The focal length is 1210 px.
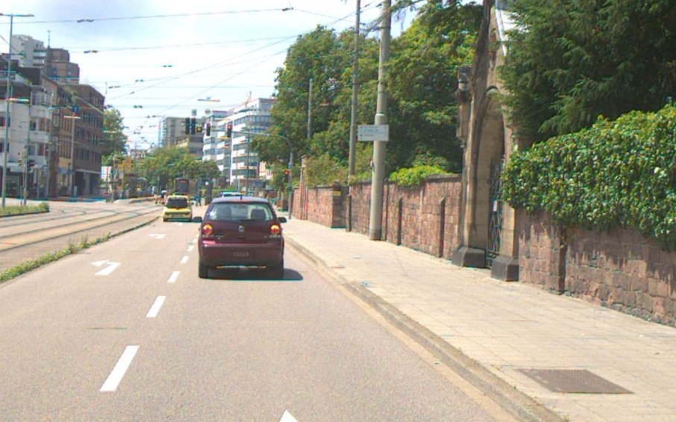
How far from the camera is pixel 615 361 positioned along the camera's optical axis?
10822 mm

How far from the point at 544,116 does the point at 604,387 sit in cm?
1172

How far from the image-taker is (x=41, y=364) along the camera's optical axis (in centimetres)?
1080

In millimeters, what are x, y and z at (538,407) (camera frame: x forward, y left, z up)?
(8427, -1382, -1297)

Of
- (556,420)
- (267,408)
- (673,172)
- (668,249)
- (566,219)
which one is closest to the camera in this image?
(556,420)

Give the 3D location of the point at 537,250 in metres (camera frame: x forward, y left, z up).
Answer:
(20.66, -3.38, -0.65)

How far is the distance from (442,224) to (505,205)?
6.67 meters

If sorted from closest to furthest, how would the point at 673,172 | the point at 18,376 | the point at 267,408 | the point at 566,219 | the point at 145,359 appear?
the point at 267,408
the point at 18,376
the point at 145,359
the point at 673,172
the point at 566,219

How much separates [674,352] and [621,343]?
729mm

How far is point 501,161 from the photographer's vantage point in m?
25.8

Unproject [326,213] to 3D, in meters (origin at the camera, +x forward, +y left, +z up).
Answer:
(59.69, 0.57, -0.10)

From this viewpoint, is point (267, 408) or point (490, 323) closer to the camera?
point (267, 408)

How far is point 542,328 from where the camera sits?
13.4 meters

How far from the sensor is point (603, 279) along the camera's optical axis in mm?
17192

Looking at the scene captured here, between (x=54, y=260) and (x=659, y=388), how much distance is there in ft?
64.8

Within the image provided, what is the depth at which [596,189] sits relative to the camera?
16762 millimetres

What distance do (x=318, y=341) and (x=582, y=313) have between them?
4306 millimetres

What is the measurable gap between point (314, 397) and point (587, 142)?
9048 millimetres

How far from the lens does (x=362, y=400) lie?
913cm

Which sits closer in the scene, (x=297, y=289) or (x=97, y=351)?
(x=97, y=351)

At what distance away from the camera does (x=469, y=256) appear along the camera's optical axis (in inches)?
1014

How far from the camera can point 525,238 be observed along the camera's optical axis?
21541mm

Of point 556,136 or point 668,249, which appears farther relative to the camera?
point 556,136
